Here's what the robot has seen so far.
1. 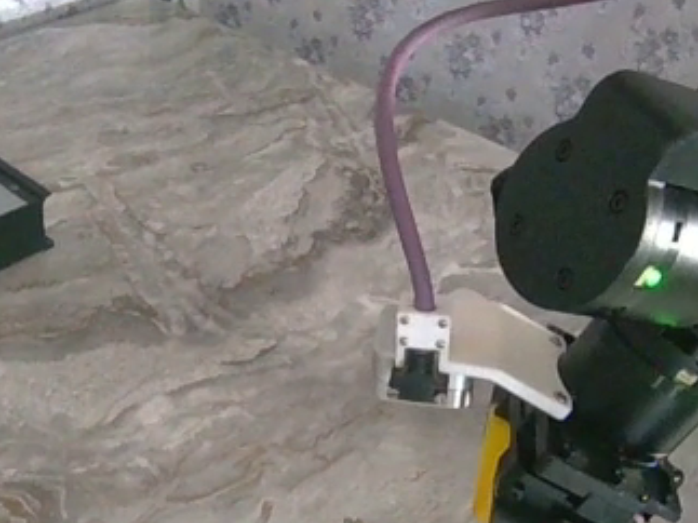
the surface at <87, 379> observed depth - 47.2 cm.
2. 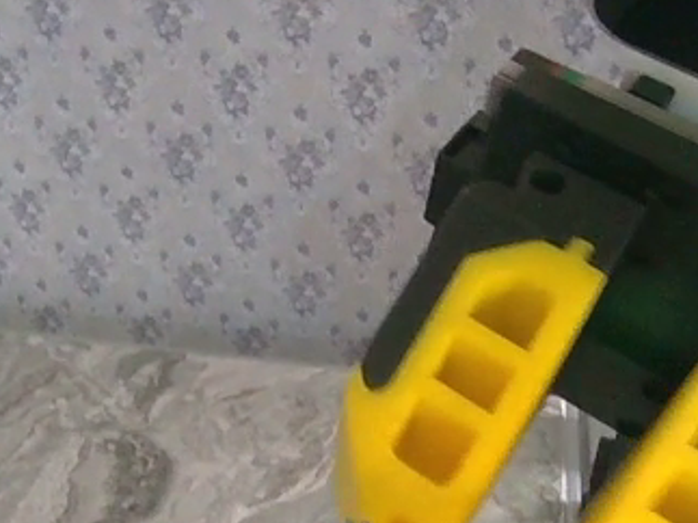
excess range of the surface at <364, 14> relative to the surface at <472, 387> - 58.9 cm.
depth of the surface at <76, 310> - 89.9 cm.
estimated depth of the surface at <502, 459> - 12.3 cm.
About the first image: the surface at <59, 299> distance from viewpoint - 52.2 cm.
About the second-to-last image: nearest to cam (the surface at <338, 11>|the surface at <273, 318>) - The surface at <273, 318>.
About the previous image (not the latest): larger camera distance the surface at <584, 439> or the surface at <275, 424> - The surface at <275, 424>.
